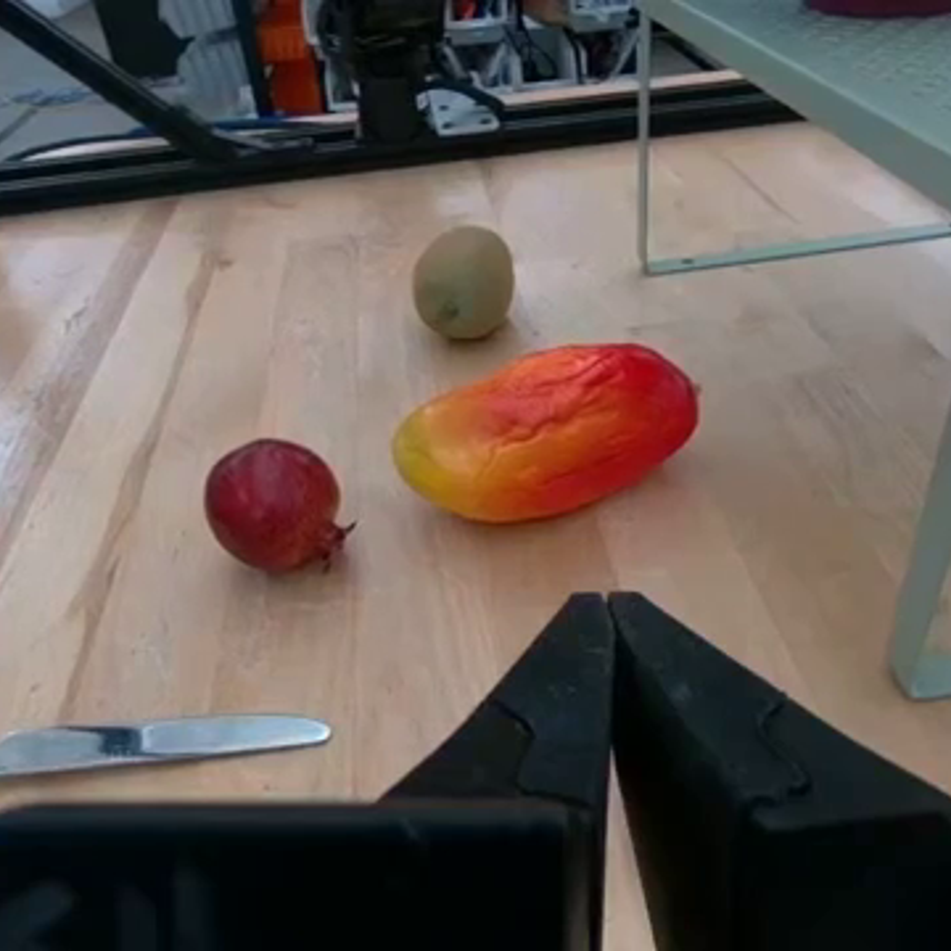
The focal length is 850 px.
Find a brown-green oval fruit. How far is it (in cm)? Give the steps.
Position in the image: (466, 268)
Edge pixels: (463, 228), (463, 339)
Size in pixels = 339 - 228 = 111 px
Real size: about 5.8 cm
Depth = focal length * real size / size in pixels = 850 * 5.8 / 111 = 44.4 cm
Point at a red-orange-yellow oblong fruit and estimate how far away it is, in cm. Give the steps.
Position in the image: (534, 439)
Edge pixels: (421, 493), (680, 372)
Size in pixels = sqrt((680 - 421)^2 + (493 - 372)^2) = 286 px
Real size: about 11.2 cm
Depth = focal length * real size / size in pixels = 850 * 11.2 / 286 = 33.3 cm
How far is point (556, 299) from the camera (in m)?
0.491
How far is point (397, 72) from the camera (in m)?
0.659
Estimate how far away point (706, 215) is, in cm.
57.3
